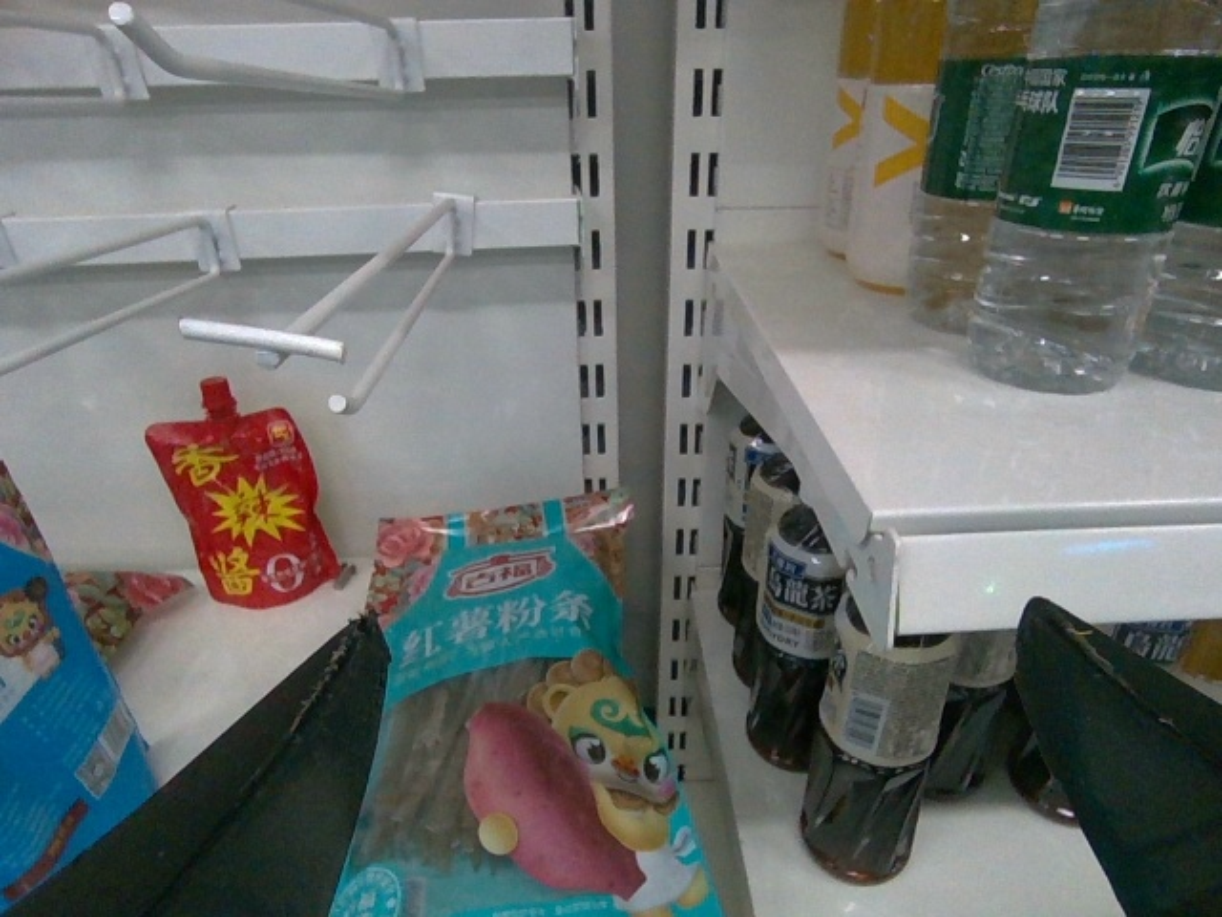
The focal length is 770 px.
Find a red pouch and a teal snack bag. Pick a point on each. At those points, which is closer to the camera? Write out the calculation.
Red pouch: pixel (251, 505), depth ≈ 53.9 cm
Teal snack bag: pixel (526, 747), depth ≈ 39.2 cm
Comparison: 39.2 < 53.9
Answer: teal snack bag
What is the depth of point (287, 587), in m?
0.57
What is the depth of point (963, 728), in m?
0.44
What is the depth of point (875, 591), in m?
0.23
